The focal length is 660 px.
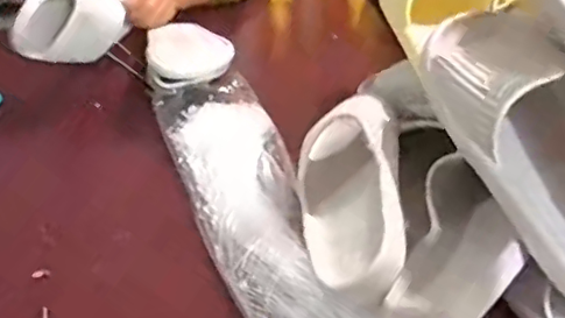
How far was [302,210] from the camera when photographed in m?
0.627

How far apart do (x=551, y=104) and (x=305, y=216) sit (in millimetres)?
236

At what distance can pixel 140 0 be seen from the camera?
92.6 centimetres

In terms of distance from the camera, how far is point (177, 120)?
770 millimetres

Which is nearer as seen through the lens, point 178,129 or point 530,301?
point 530,301

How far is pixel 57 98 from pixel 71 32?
13.8 cm

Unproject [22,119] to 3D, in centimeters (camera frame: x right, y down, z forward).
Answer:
(-33.3, -5.1, 83.8)

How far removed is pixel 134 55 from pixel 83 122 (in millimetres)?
168

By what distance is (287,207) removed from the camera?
64.2 cm

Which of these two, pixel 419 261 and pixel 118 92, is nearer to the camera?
pixel 419 261

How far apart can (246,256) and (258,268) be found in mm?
20

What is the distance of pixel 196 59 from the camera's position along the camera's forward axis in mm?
793

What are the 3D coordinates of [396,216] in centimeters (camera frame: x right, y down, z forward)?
(9.4, 4.7, 54.8)

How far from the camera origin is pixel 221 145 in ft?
2.426

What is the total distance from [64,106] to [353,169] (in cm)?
41.9

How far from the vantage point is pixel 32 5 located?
731 mm

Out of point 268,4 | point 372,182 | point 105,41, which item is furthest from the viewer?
point 268,4

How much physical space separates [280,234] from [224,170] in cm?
12.9

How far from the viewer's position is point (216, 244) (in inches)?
24.96

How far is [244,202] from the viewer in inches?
26.36

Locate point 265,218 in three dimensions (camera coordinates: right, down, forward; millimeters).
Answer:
(-17, 58, 644)

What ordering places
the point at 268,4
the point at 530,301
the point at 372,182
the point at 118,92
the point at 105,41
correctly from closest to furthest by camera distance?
the point at 530,301
the point at 372,182
the point at 105,41
the point at 118,92
the point at 268,4

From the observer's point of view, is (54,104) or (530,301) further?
(54,104)
